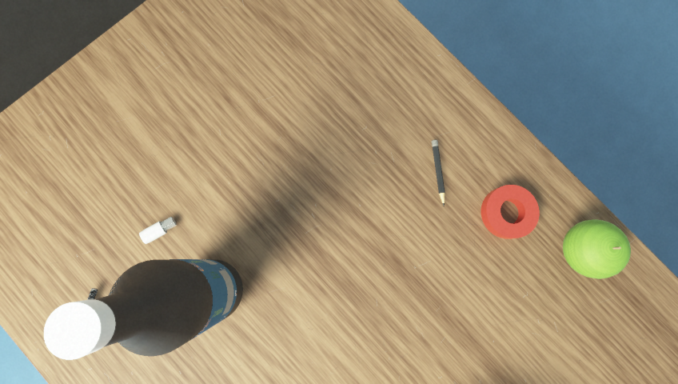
Judging from the image, how far is the pencil at pixel column 438, row 170 from the plug at pixel column 157, row 230?
a) 25.0 inches b) 14.3 inches
Answer:
b) 14.3 inches
Camera-to-pencil at pixel column 438, row 170 range?
a) 21.9 inches b) 14.7 inches
Answer:
a) 21.9 inches
How far is the spot at column 225, row 270 located from the bottle at pixel column 148, row 309?
a) 7.3 inches b) 15.1 inches
Answer:
a) 7.3 inches
Based on this photo, what's the distance between the spot at column 628, row 252 and the spot at column 606, row 267?
Answer:
1.3 inches
I need to know: is the bottle at pixel column 148, row 309 nearer the camera than the plug at pixel column 157, row 230 is?
a) Yes b) No
Answer:
a) Yes
